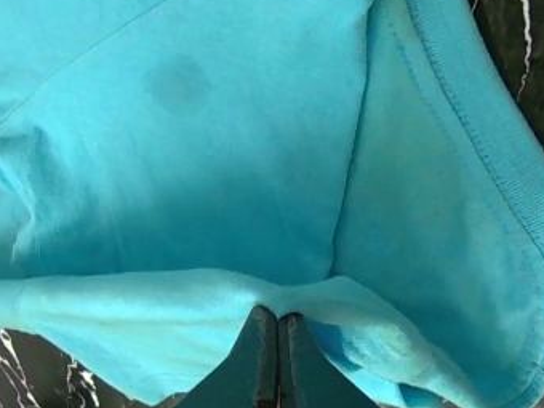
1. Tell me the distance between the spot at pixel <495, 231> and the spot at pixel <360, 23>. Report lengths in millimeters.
75 millimeters
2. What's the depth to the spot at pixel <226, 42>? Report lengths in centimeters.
20.7 centimeters
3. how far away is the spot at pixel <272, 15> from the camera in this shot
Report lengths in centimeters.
19.4 centimeters
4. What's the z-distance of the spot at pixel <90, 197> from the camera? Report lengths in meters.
0.271 meters
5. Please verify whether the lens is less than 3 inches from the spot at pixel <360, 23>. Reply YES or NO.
NO
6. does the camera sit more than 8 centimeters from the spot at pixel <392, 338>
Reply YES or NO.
YES
